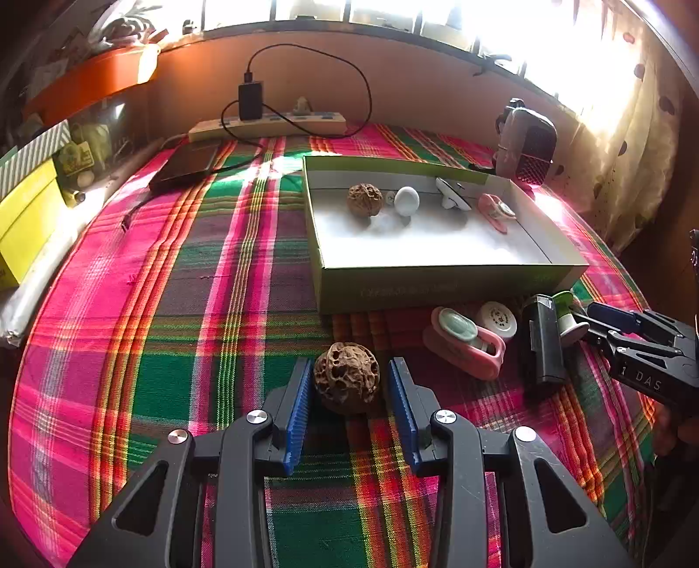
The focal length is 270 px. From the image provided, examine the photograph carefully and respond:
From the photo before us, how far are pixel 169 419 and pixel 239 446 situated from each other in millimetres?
71

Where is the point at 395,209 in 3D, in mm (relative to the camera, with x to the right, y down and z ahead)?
(41, -78, 230)

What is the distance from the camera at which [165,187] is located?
225 mm

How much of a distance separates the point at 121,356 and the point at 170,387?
0.04 meters

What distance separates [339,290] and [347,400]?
0.06 m

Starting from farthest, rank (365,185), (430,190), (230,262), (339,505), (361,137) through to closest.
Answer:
(361,137) > (430,190) > (365,185) > (230,262) > (339,505)

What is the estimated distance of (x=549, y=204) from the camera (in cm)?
34.9

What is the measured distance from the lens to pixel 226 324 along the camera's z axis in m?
0.14

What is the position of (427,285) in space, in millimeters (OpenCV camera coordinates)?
(43, -6, 145)

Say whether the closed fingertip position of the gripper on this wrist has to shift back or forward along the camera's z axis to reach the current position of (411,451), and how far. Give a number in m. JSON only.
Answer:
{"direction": "back", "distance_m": 0.061}

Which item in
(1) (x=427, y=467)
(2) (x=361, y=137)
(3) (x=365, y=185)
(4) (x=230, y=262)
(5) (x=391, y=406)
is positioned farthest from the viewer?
(2) (x=361, y=137)

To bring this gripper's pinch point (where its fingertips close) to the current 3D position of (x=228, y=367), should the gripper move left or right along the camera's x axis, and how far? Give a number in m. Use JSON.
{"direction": "left", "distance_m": 0.061}

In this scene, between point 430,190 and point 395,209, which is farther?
point 430,190

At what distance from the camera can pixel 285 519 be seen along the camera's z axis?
82 mm

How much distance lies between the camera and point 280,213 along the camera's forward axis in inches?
8.28

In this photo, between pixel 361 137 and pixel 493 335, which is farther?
pixel 361 137

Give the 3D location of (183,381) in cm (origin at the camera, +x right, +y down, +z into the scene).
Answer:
(-8.5, 4.3, 11.4)

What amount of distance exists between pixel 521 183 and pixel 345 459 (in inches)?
17.17

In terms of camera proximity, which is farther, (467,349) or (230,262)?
(230,262)

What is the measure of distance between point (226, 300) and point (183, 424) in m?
0.08

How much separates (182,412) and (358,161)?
0.23 m

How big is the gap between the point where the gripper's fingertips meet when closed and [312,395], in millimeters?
24

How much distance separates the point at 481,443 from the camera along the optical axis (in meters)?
0.06

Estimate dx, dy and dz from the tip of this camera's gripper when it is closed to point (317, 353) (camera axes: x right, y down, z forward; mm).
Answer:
(-16, -6, 5)

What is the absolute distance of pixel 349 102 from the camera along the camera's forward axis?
1.416ft

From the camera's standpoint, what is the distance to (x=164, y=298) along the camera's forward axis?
0.14 m

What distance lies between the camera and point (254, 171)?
262mm
